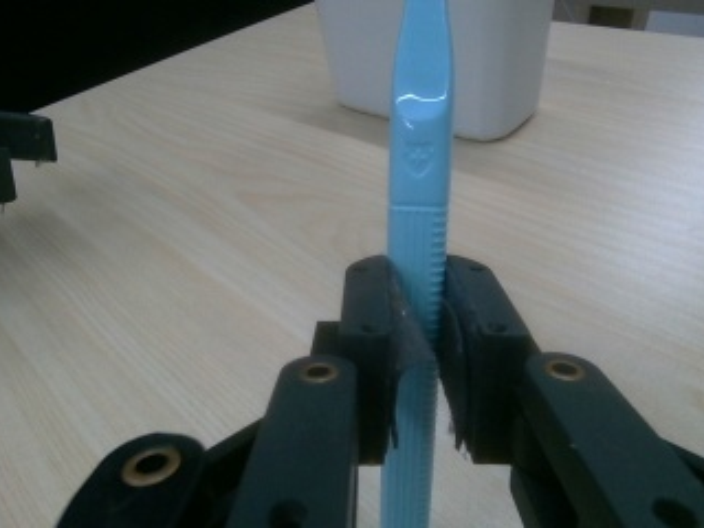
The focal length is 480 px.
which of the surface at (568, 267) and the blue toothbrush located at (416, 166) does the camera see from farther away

The surface at (568, 267).

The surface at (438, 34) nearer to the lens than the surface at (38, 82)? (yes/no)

Yes.

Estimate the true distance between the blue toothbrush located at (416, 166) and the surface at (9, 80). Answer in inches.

Roughly 22.6 inches.

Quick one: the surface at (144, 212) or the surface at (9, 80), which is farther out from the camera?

The surface at (9, 80).

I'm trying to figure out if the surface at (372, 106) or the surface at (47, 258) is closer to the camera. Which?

The surface at (47, 258).

